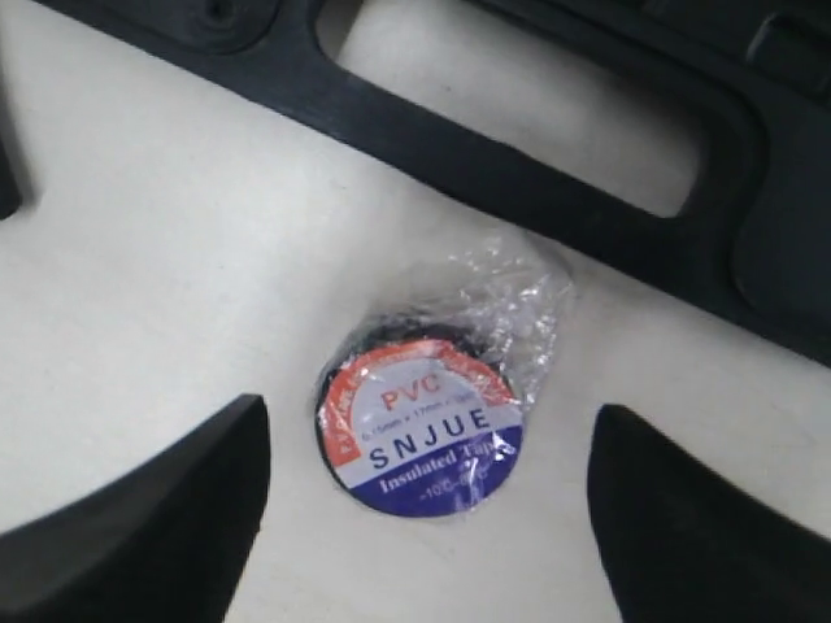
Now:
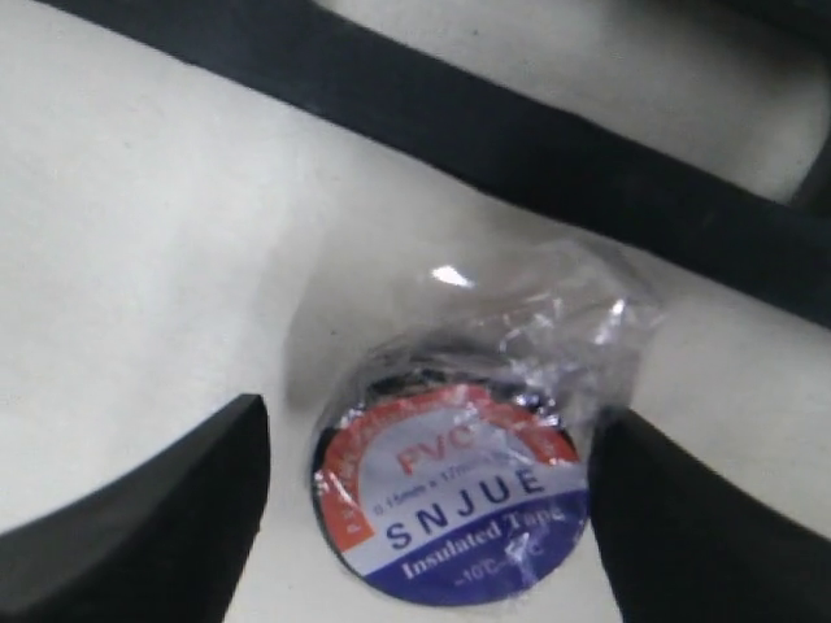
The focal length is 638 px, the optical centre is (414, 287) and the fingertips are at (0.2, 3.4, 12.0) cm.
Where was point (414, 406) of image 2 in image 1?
[398, 355]
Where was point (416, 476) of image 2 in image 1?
[395, 412]
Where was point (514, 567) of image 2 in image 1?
[465, 487]
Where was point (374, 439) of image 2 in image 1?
[366, 379]
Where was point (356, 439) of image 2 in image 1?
[353, 378]
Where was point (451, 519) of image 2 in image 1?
[419, 447]
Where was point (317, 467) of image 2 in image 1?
[322, 401]
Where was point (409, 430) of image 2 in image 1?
[393, 374]
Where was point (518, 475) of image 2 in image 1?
[471, 414]
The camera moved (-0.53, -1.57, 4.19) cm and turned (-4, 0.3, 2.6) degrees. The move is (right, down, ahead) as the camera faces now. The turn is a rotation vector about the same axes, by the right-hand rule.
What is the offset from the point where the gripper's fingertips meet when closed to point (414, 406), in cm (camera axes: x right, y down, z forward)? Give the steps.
Same point in image 1: (398, 355)
Lens distortion: small
Without the rotation = (398, 355) rotated by (4, -0.3, -2.6) degrees = (397, 311)
Parallax in y = 311 - 406 = -95 px
Pixels from centre = 311 - 287 = 24 px
Depth = (focal length * move down - pixels from centre * move ahead) / parallax = (638 * (-1.57) - 24 * 4.19) / (-95) = (-1001.66 - 100.56) / (-95) = -1102.22 / (-95) = 11.6 cm
Right of the camera = (x - centre x) * depth / focal length = (414 - 414) * 11.6 / 638 = 0.0 cm
Down from the camera = (y - centre y) * depth / focal length = (406 - 287) * 11.6 / 638 = 2.2 cm
From the fingertips = (right, down, depth) - fingertips = (0.0, 2.2, 11.6) - (0.2, 3.4, 12.0) = (-0.2, -1.2, -0.4) cm
If I closed now, would that point be between the fingertips? maybe
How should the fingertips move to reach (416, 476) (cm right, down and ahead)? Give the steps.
Same point in image 1: (395, 412)
Lens distortion: small
Without the rotation = (395, 412) rotated by (4, -0.3, -2.6) degrees = (397, 367)
Parallax in y = 367 - 476 = -109 px
Pixels from centre = 367 - 287 = 80 px
Depth = (focal length * move down - pixels from centre * move ahead) / parallax = (638 * (-1.57) - 80 * 4.19) / (-109) = (-1001.66 - 335.2) / (-109) = -1336.86 / (-109) = 12.3 cm
Right of the camera = (x - centre x) * depth / focal length = (416 - 414) * 12.3 / 638 = 0.0 cm
Down from the camera = (y - centre y) * depth / focal length = (476 - 287) * 12.3 / 638 = 3.6 cm
From the fingertips = (right, down, depth) - fingertips = (0.0, 3.6, 12.3) - (0.2, 3.4, 12.0) = (-0.2, 0.2, 0.3) cm
If I closed now, would that point be between the fingertips? yes
